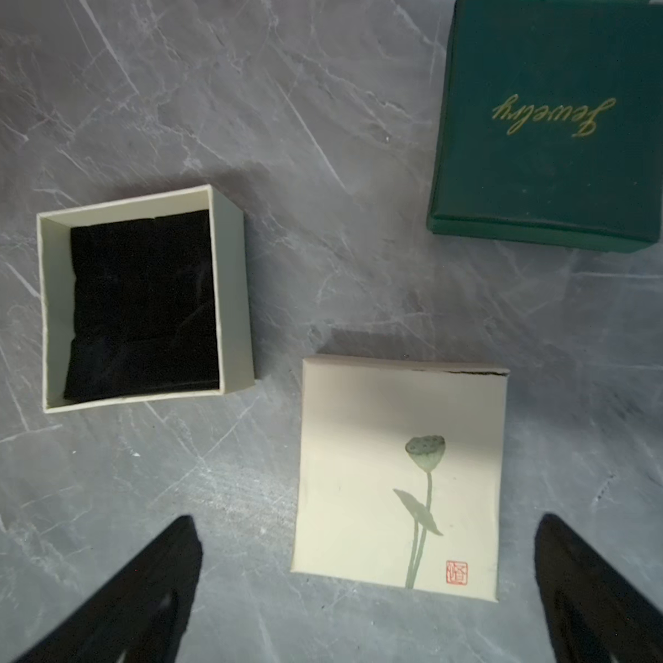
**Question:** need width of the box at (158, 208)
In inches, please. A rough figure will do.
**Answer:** 4 inches.

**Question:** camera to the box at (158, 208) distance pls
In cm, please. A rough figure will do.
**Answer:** 17 centimeters.

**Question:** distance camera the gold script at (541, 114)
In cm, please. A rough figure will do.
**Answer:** 14 centimeters.

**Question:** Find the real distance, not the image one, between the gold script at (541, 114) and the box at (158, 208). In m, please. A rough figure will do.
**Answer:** 0.17 meters.

